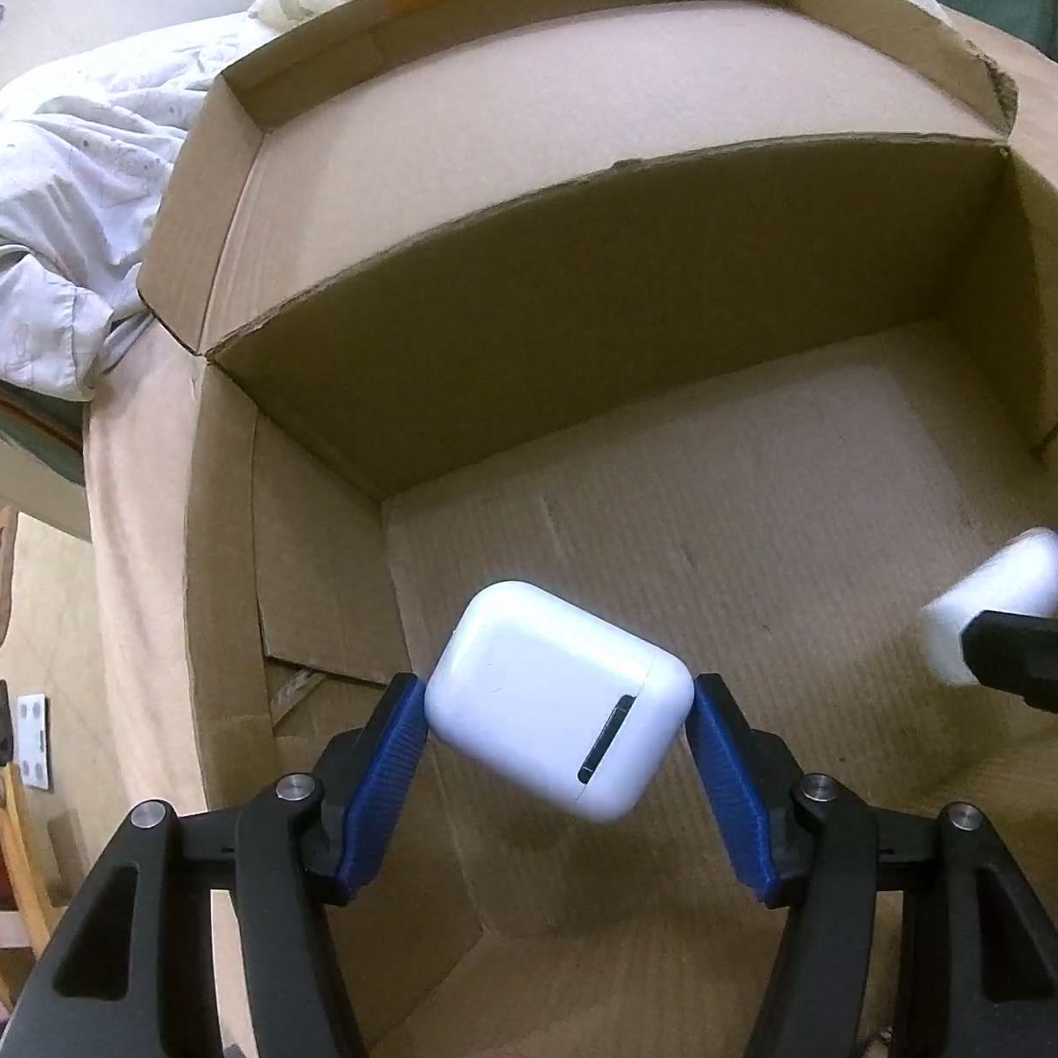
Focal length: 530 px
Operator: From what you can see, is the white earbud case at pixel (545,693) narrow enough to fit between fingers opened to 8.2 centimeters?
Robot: yes
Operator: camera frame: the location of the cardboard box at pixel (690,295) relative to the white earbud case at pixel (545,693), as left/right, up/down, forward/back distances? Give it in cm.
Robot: right: 4.4, then up: 10.7, then forward: 4.8
